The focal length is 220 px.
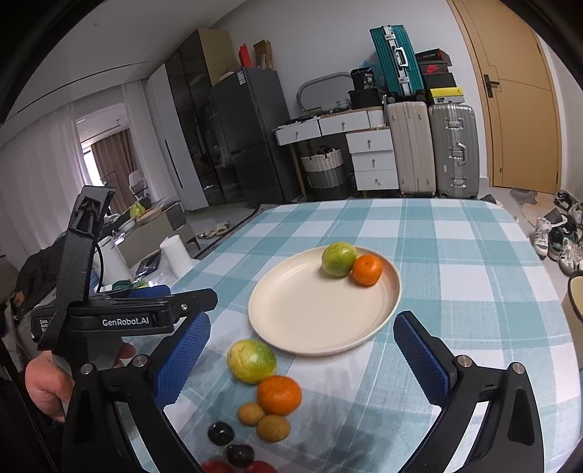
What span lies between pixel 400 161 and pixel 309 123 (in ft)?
2.51

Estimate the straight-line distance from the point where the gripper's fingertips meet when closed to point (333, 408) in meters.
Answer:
0.12

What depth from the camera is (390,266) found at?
280 mm

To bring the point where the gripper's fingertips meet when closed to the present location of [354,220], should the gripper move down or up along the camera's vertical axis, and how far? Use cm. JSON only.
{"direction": "up", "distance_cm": 10.7}

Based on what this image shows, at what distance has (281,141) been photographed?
1753 millimetres

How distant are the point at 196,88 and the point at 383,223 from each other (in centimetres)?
268.7

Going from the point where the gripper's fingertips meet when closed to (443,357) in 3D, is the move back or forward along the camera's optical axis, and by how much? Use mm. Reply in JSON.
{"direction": "back", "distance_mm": 63}

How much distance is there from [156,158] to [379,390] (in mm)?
3625

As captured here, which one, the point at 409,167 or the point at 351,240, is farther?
the point at 409,167

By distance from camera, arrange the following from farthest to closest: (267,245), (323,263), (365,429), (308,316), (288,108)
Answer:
(288,108), (267,245), (323,263), (308,316), (365,429)

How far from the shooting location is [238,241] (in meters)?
0.55

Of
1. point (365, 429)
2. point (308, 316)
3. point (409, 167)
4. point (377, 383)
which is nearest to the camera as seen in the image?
point (365, 429)

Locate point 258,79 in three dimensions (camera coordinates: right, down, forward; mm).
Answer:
(-406, -1595, 1587)

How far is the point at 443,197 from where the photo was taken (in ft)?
4.54

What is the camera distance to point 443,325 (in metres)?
0.20

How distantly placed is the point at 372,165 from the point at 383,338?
160.2 cm

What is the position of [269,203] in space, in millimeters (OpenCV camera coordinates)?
(-333, -487, 2211)

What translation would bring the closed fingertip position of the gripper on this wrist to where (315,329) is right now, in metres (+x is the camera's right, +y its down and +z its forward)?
(0.015, 0.055, 0.125)

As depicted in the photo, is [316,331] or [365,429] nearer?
[365,429]

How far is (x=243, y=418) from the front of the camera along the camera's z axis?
155mm

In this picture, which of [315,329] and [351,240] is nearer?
[315,329]

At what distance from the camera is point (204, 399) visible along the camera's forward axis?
0.20 meters

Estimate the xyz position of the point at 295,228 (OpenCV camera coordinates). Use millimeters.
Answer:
(-16, -56, 525)

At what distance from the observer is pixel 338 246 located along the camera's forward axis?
305 millimetres

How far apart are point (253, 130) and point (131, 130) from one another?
2182 millimetres

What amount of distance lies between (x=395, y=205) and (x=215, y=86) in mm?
2227

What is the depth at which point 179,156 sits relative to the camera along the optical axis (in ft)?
8.34
